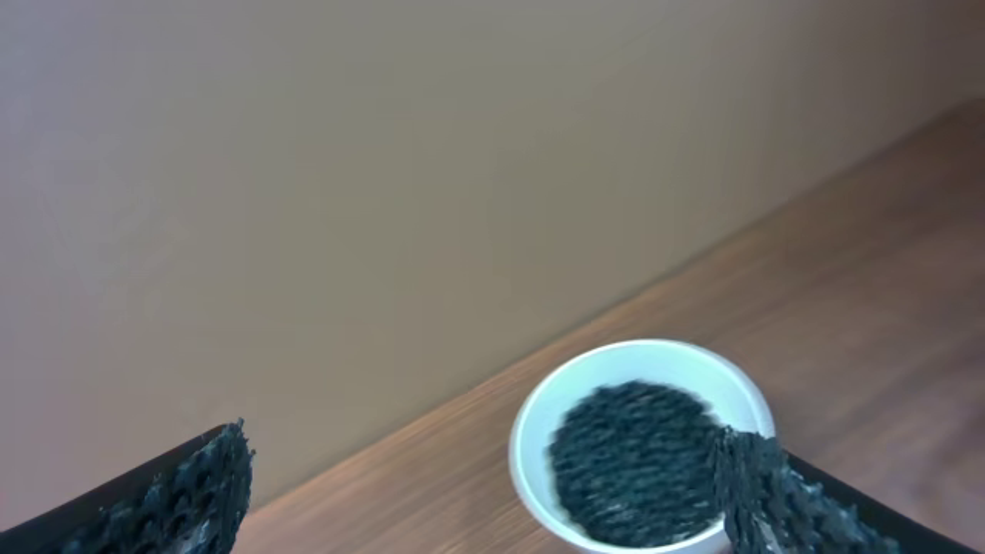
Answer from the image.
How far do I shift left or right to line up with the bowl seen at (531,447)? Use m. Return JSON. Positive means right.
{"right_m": 0.028}
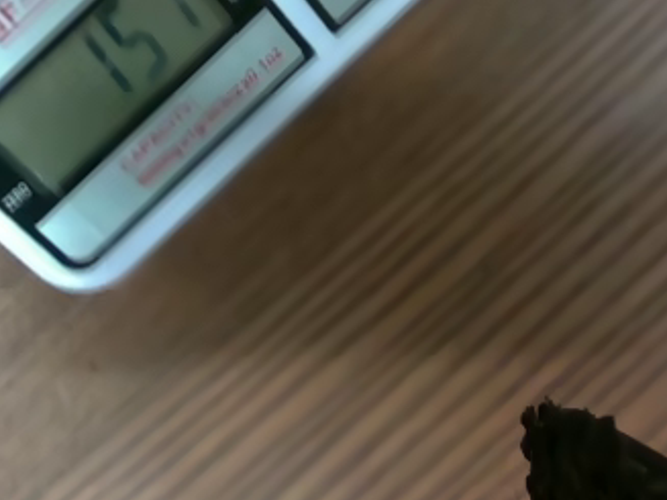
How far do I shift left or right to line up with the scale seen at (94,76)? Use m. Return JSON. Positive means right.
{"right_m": -0.027}
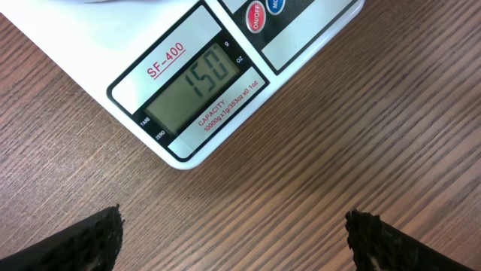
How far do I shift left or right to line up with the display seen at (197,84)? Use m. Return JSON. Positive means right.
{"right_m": -0.023}
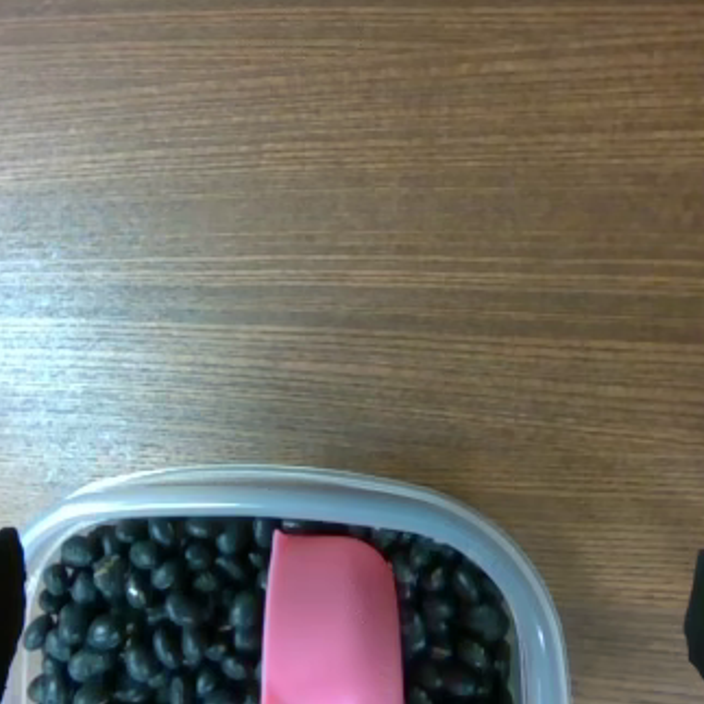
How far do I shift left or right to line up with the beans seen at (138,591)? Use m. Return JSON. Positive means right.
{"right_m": -0.065}
